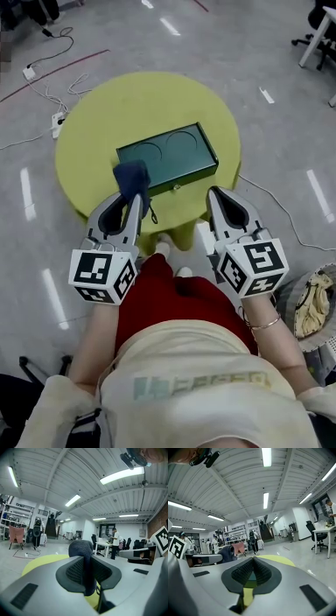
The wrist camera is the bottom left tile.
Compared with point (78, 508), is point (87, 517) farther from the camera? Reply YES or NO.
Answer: YES
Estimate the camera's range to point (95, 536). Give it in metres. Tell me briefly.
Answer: The camera sees point (95, 536) at a depth of 2.85 metres.
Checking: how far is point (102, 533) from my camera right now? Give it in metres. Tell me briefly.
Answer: The picture puts point (102, 533) at a depth of 4.88 metres.
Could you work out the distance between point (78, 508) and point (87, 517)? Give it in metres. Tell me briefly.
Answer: The straight-line distance between point (78, 508) and point (87, 517) is 1.50 metres.
